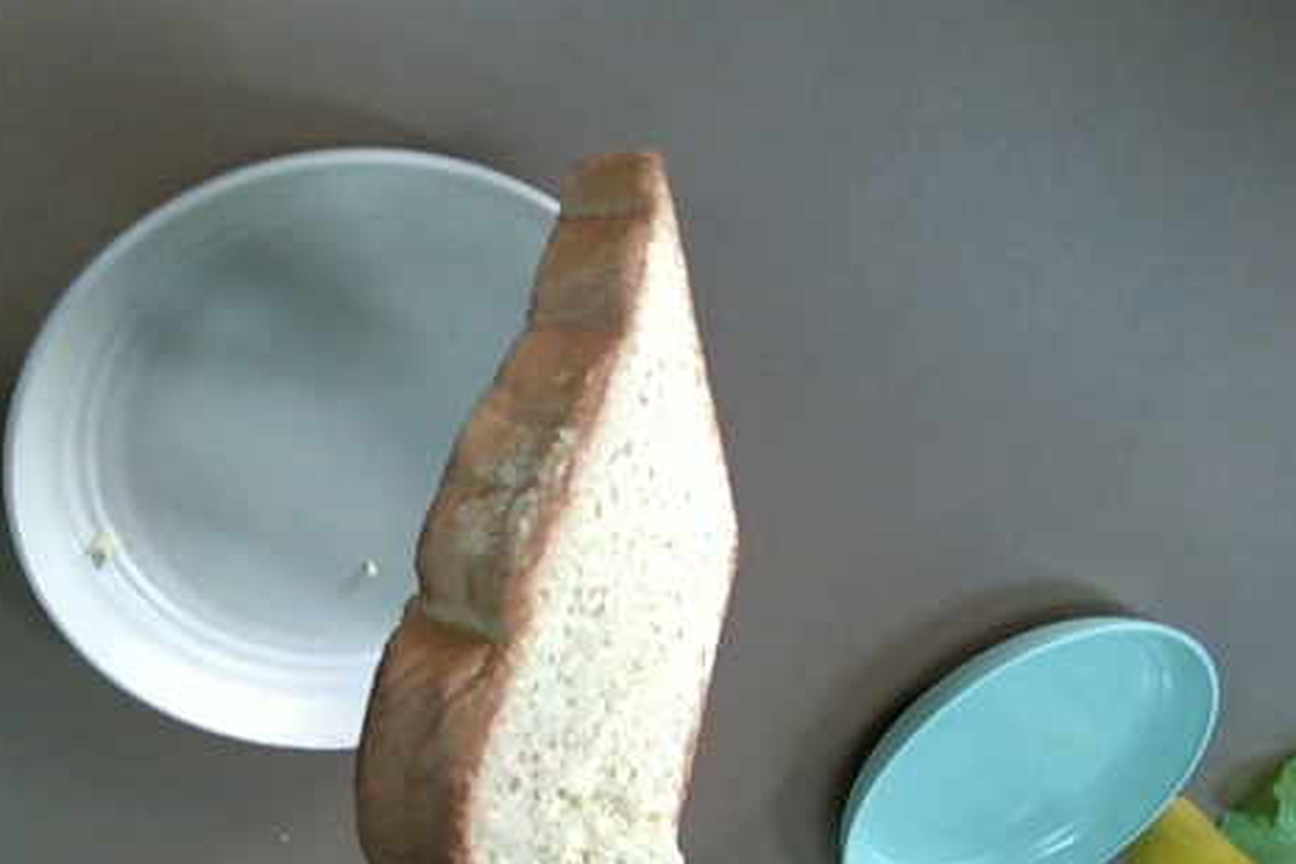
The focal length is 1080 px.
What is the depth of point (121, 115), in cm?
26.6
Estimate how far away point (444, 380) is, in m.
0.32
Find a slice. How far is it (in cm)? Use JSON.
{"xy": [569, 606], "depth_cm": 15.2}
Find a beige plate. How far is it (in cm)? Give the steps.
Location: (182, 475)
Edges: (133, 694), (348, 152)
Apparent span = sqrt((348 - 133)^2 + (694 - 152)^2) = 583 px
Real span ≈ 17.3 cm
Distance = focal length * real span / apparent span = 1080 * 17.3 / 583 = 32.0 cm
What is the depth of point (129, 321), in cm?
28.5
